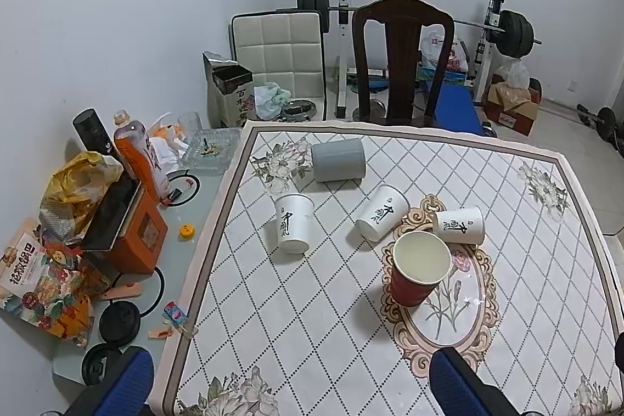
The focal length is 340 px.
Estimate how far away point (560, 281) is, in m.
0.51
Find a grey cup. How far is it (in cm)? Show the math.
Position in the image: (336, 159)
Edges: (313, 162), (365, 158)
Span in the image = sqrt((365 - 313)^2 + (162 - 158)^2) = 52 px
Physical span ≈ 10.4 cm
Distance = focal length * physical span / span in the image = 340 * 10.4 / 52 = 68.0 cm
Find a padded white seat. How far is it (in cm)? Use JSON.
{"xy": [279, 45], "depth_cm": 130.4}
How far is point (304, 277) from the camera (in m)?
0.58
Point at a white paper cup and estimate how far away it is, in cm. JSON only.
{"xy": [455, 226], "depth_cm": 54.3}
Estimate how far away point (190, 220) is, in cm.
68.4
